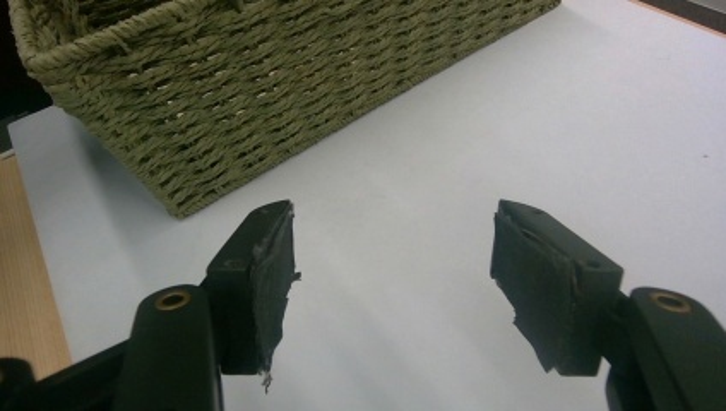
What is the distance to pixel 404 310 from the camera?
7.84 inches

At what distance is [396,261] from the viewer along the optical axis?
0.706 feet

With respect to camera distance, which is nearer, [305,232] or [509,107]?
[305,232]

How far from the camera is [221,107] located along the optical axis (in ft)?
0.663

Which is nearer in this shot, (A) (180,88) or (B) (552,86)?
(A) (180,88)

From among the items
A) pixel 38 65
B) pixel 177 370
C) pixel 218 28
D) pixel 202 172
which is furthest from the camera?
pixel 202 172

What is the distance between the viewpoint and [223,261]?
7.1 centimetres

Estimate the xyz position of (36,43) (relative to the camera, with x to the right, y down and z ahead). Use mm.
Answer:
(-135, -67, 153)

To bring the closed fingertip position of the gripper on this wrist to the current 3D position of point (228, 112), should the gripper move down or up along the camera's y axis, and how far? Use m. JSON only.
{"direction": "up", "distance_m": 0.058}

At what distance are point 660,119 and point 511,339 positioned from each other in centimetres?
19.9

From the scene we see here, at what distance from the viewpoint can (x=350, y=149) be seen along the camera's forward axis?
0.861 ft

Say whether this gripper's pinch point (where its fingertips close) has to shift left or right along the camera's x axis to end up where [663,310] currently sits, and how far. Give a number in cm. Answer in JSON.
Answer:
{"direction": "right", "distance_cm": 4.2}

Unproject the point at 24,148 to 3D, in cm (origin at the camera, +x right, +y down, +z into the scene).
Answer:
(-26.0, -4.4, 28.5)

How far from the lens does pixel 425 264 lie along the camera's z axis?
0.698 ft

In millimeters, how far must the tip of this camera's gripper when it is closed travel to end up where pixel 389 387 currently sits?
106

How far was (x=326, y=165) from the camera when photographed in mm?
256

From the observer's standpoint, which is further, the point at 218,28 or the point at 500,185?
the point at 500,185

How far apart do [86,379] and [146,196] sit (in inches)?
8.72

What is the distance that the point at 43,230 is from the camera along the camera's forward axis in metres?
0.244

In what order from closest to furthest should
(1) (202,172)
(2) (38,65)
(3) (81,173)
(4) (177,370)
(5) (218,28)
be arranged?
(4) (177,370) → (2) (38,65) → (5) (218,28) → (1) (202,172) → (3) (81,173)

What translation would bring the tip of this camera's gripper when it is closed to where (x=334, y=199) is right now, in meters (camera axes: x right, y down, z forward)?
(-0.027, -0.010, 0.129)

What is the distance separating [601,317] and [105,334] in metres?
0.235

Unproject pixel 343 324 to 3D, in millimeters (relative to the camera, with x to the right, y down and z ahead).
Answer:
(-10, 63, 197)

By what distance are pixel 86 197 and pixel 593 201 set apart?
333mm

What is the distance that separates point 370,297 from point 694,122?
0.831 ft

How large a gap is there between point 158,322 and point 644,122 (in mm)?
314

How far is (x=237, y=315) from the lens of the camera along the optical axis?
0.070 metres
